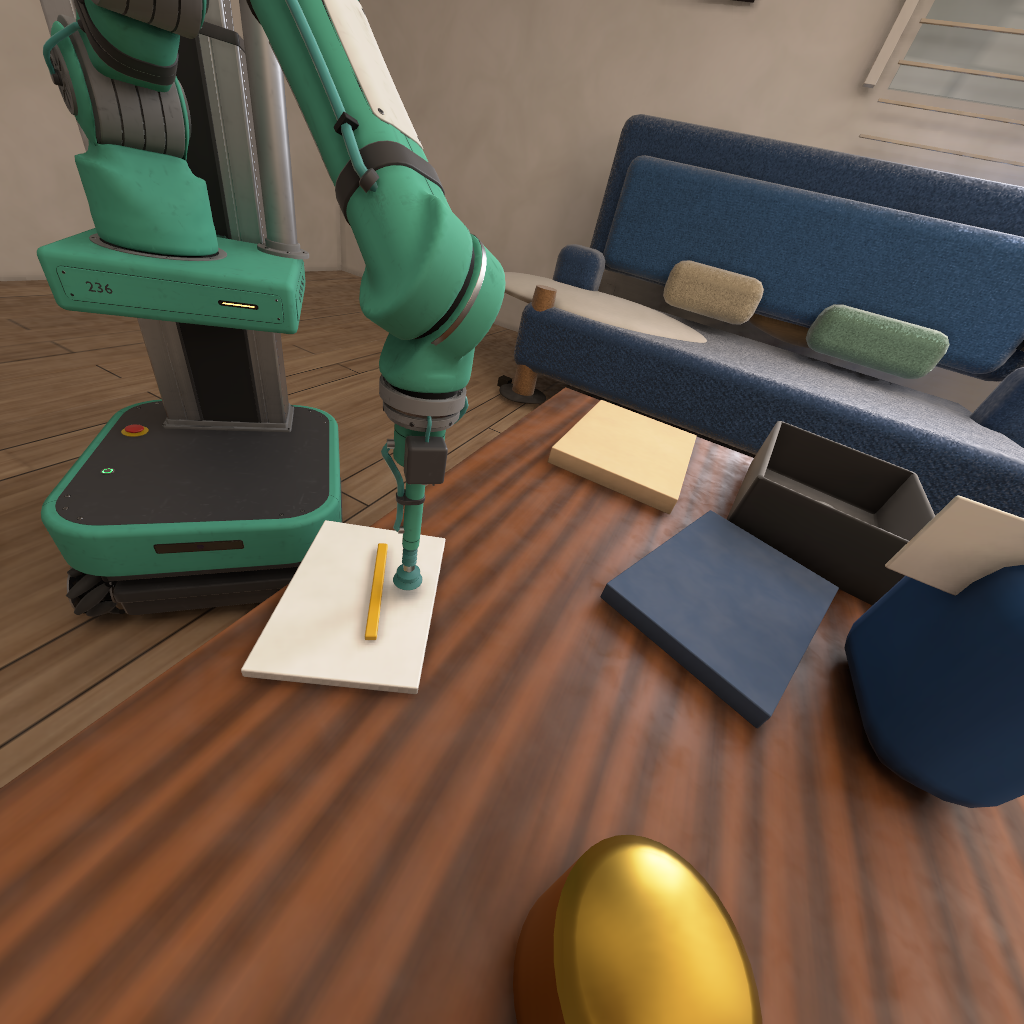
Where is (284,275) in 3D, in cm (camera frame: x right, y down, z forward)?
(-37.4, -38.9, 68.9)

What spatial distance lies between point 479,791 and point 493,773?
1.9cm

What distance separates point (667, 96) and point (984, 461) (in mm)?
2480

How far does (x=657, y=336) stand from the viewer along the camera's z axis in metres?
1.96

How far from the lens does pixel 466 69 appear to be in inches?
107.39

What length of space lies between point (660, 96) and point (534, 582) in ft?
10.42

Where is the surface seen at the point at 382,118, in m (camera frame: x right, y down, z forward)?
(-0.082, -0.249, 0.265)

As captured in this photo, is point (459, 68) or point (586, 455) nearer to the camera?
point (586, 455)

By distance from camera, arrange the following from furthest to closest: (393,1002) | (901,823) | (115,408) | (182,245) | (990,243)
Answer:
(990,243) > (115,408) > (182,245) > (901,823) > (393,1002)

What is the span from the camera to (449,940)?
0.919 ft

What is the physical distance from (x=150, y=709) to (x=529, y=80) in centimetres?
366.6

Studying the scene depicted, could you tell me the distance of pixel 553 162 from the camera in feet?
9.05

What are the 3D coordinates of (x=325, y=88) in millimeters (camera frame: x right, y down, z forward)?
(-114, -258, 256)

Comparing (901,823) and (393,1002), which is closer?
(393,1002)

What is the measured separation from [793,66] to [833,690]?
10.279 feet

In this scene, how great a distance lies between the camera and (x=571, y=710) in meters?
0.43

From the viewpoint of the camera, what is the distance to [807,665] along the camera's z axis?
54.3 centimetres

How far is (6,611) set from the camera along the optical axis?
0.84 meters

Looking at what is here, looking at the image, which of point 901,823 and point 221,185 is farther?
point 221,185

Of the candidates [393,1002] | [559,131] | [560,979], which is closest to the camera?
[560,979]

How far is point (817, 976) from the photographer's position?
0.30 metres

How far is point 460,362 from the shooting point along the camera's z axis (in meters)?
0.32

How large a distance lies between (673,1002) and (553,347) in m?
2.10
